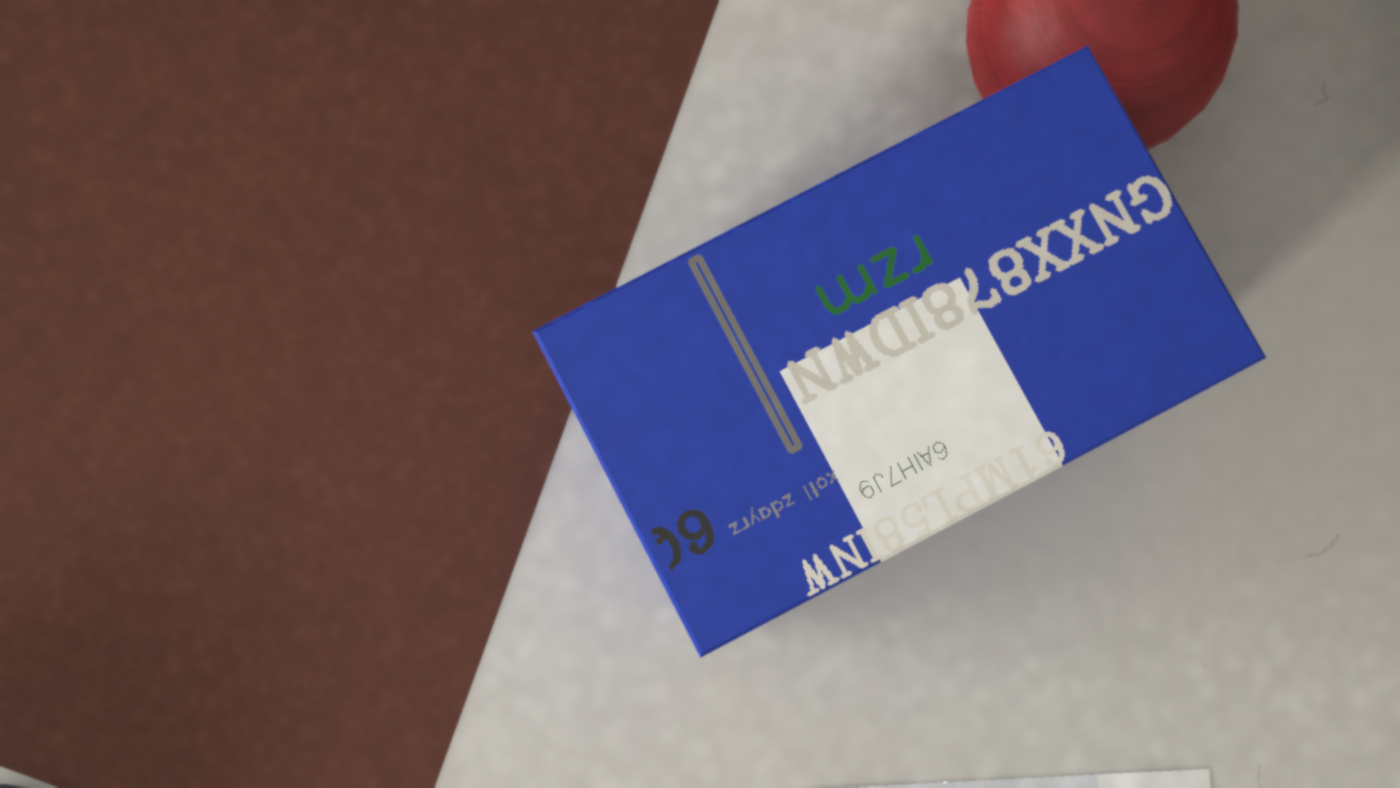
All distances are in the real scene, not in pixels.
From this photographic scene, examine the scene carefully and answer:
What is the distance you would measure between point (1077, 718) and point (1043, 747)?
0.037 feet

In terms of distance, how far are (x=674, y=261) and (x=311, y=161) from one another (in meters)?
0.137

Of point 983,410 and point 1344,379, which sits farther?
point 1344,379

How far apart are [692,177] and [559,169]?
35mm

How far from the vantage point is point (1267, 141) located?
352 millimetres

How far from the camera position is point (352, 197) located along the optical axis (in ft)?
1.150

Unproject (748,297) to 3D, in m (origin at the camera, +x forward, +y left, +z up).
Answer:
(0.260, -0.009, 0.019)

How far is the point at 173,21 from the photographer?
35.6 cm

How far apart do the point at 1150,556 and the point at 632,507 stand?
0.504 feet

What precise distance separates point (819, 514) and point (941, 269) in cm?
5.3

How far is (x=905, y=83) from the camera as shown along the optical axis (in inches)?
13.92

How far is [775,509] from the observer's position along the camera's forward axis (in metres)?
0.256

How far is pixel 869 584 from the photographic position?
340mm

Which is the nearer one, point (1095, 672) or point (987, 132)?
point (987, 132)

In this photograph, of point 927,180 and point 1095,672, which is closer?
point 927,180

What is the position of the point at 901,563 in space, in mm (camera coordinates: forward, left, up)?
(341, -51, -43)

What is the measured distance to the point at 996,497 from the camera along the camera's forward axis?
25.6 centimetres

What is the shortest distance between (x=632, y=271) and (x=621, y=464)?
0.336 feet

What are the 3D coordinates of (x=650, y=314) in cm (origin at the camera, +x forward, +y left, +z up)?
(26.0, 1.0, 1.5)

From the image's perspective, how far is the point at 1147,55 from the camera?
298 millimetres

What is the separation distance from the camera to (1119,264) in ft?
0.855
